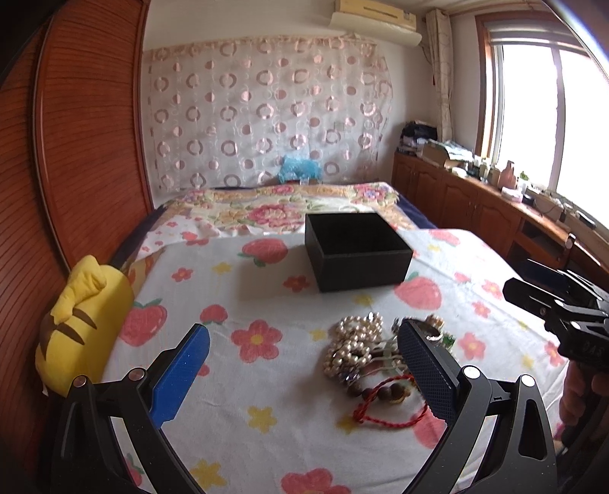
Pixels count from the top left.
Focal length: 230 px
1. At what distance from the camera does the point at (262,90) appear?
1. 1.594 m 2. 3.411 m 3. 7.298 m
1. 1.594 m
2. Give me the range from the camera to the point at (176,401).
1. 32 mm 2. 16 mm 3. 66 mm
3. 66 mm
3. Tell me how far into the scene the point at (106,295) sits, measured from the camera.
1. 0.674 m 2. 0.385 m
2. 0.385 m
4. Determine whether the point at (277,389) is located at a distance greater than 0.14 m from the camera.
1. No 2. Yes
2. Yes
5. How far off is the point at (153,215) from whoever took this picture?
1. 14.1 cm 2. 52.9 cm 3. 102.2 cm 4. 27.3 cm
3. 102.2 cm
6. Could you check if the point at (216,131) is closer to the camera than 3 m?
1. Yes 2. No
1. Yes
